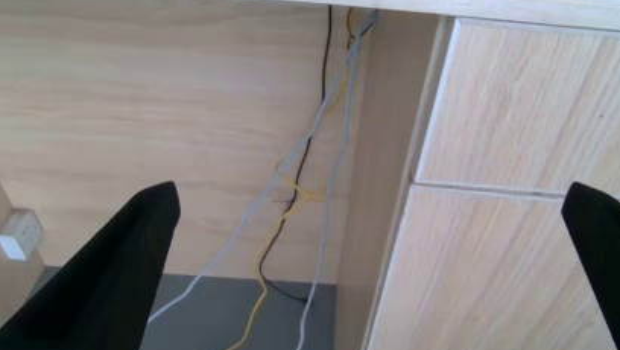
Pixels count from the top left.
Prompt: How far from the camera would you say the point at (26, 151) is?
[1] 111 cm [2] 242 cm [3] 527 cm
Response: 1

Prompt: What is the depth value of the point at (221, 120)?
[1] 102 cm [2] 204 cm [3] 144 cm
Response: 1

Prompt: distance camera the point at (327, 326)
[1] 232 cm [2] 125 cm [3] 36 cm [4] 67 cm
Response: 2

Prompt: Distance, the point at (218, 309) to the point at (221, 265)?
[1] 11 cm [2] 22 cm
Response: 1

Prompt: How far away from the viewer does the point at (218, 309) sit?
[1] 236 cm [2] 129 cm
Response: 2

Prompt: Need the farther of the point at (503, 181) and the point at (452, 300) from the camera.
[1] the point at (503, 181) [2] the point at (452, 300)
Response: 2

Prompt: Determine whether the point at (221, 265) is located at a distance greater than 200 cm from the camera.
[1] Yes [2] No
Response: 2

